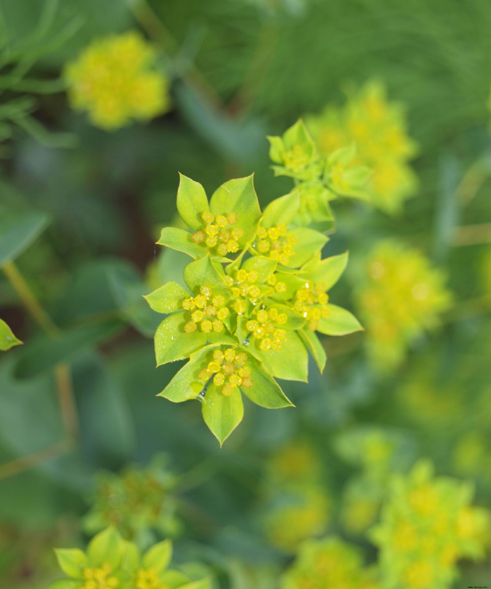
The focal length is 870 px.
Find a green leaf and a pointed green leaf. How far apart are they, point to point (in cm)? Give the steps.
Green leaf: at (62, 346), depth ≈ 19.7 cm
Pointed green leaf: at (239, 205), depth ≈ 16.0 cm
Offset in the image plane ≈ 4.9 cm
Depth offset = 19.7 - 16.0 = 3.7 cm
Straight-line distance = √(offset in the image plane² + depth offset²) = √(4.9² + 3.7²) = 6.1 cm
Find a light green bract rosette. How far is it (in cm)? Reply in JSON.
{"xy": [246, 299], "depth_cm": 15.9}
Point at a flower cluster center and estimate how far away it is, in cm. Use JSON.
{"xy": [228, 371], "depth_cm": 15.4}
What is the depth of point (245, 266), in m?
0.158
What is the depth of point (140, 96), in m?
0.252
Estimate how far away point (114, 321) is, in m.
0.197
